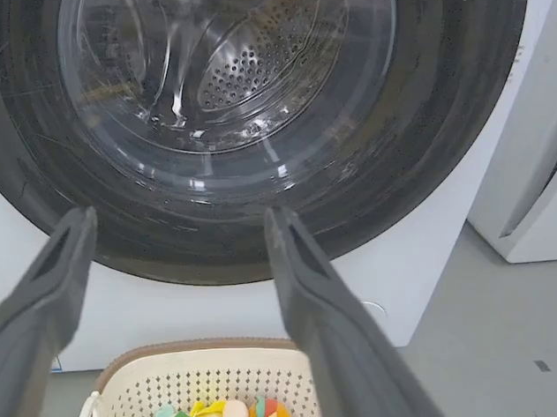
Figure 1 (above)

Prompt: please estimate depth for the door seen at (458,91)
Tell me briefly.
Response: Maybe 16.6 inches.

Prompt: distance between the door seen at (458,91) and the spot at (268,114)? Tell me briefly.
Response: ~7.0 inches

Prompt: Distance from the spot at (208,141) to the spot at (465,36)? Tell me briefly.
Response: Close to 10.1 inches.

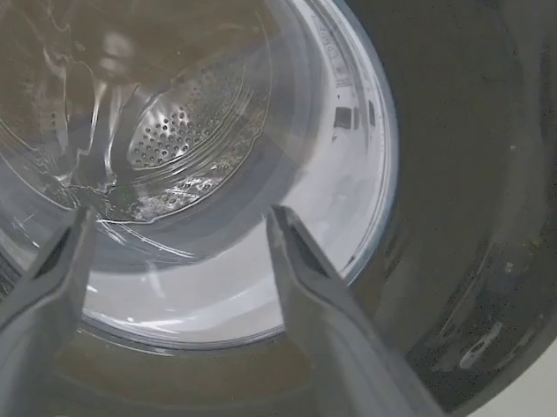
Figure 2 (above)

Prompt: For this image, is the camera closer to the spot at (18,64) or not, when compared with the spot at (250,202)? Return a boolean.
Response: true

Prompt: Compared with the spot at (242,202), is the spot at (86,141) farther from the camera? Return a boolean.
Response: false

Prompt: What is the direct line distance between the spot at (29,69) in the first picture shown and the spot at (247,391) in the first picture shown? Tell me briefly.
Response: Roughly 18.4 inches in a straight line.

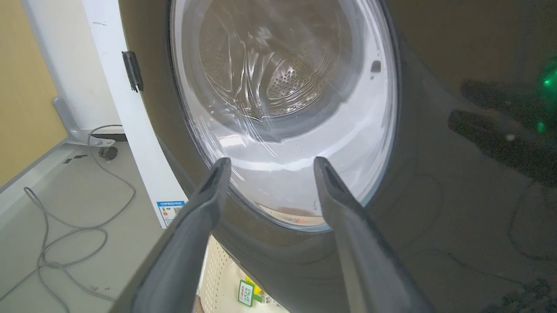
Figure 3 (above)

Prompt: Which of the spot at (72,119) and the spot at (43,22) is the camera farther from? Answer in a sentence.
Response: The spot at (72,119) is further.

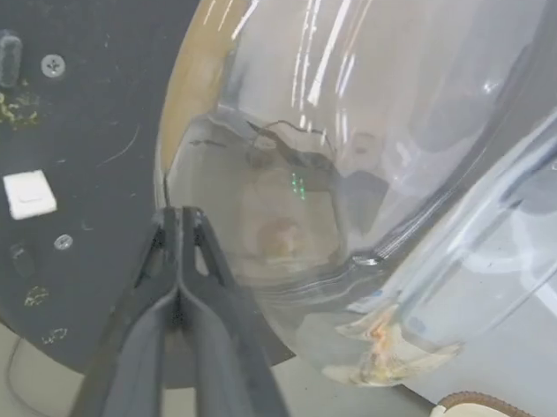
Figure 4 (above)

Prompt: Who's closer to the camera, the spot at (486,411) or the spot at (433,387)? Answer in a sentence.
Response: The closer one is the spot at (486,411).

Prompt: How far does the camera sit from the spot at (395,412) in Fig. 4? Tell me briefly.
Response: 26.6 inches.

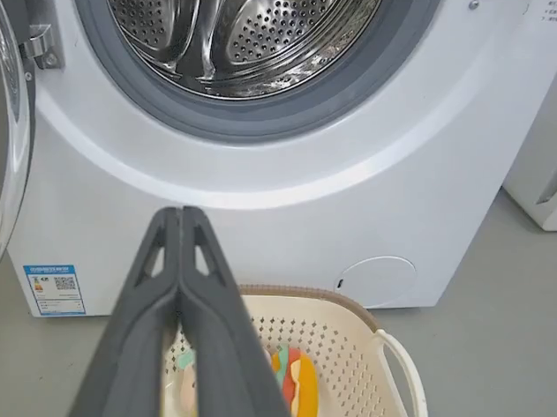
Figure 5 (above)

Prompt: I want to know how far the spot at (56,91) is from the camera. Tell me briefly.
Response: Maybe 15.9 inches.

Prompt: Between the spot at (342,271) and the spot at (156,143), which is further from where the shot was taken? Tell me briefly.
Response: Probably the spot at (342,271).

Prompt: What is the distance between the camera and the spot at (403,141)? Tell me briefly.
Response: Depth: 20.1 inches.

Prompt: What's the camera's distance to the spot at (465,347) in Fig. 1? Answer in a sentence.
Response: Its depth is about 30.6 inches.

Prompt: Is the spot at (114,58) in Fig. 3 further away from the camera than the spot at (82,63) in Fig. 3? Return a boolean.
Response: false

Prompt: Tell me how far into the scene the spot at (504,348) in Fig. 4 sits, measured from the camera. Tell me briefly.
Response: Maybe 22.4 inches.

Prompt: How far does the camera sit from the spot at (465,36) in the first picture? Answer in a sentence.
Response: The camera is 15.5 inches from the spot at (465,36) in the first picture.

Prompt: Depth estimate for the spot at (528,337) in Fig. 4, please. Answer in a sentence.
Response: The camera is 21.6 inches from the spot at (528,337) in Fig. 4.

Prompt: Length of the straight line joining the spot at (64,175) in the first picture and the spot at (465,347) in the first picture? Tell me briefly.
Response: Straight line: 27.1 inches.

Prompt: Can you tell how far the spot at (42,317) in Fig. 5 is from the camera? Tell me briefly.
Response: Close to 24.7 inches.

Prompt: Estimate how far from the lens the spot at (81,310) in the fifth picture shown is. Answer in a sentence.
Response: The spot at (81,310) in the fifth picture shown sits about 23.3 inches away.

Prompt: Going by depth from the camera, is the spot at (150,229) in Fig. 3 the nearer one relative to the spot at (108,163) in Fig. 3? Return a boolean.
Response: true

